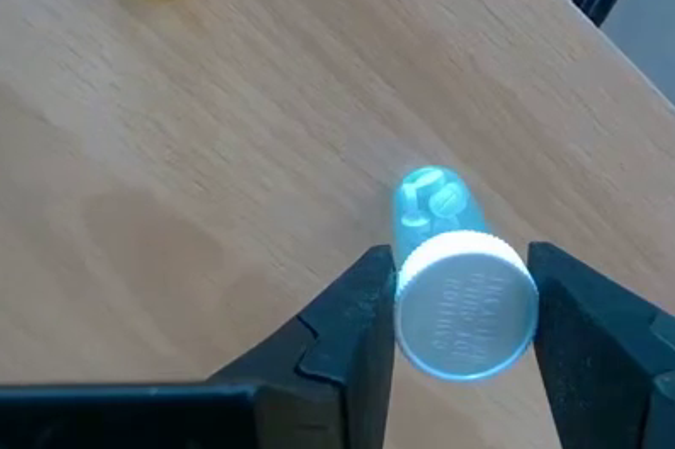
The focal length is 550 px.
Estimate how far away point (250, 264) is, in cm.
15.5
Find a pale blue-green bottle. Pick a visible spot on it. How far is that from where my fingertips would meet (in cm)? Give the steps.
Where the fingertips would meet: at (468, 267), depth ≈ 10.9 cm
Pale blue-green bottle: at (453, 289), depth ≈ 9.3 cm
Forward = object depth - fingertip depth = 9.3 - 10.9 = -1.6 cm
Right of the fingertips ≈ -0.4 cm
Down from the fingertips ≈ 0.1 cm
Distance = sqrt(forward^2 + right^2 + down^2) = sqrt((-1.6)^2 + (-0.4)^2 + 0.1^2) = 1.7 cm
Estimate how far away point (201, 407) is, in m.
0.034
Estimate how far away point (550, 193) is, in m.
0.173
